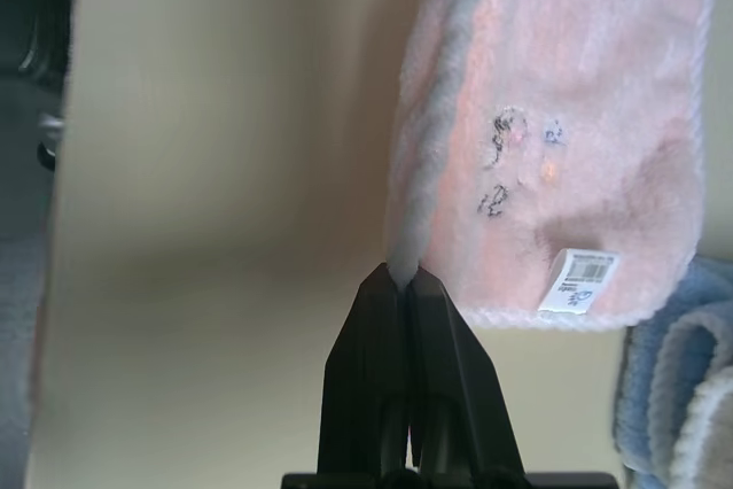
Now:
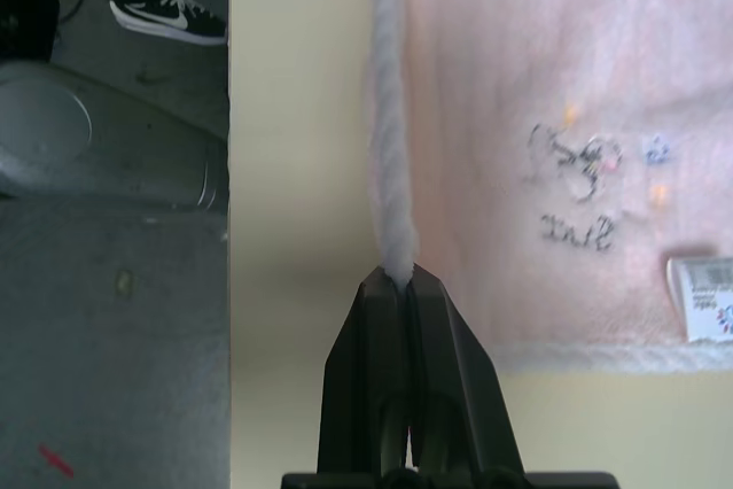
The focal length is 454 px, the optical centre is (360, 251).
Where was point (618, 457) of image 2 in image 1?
hidden
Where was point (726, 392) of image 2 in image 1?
[550, 367]
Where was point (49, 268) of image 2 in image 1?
out of view
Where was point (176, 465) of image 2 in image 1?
out of view
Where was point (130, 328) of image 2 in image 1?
out of view
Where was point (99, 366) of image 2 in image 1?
out of view
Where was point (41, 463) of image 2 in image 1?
out of view
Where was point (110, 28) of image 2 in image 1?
out of view
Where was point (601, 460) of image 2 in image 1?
hidden
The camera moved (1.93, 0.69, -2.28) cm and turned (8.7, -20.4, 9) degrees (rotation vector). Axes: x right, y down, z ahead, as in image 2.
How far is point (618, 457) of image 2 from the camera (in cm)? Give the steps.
In image 1: hidden, so can't triangulate
Depth by eye ~ 18.4 cm
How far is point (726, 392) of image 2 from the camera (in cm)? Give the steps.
In image 1: (550, 367)
Lens distortion: small
Corrected for the turn = (550, 367) rotated by (-8.7, 20.4, -9) degrees = (836, 431)
Disparity in x = 836 - 726 = 110 px
Pixels from centre = 836 - 360 = 476 px
Depth = (focal length * move right - pixels from centre * move ahead) / disparity = (454 * 1.93 - 476 * (-2.28)) / 110 = (876.22 - (-1085.28)) / 110 = 1961.5 / 110 = 17.8 cm
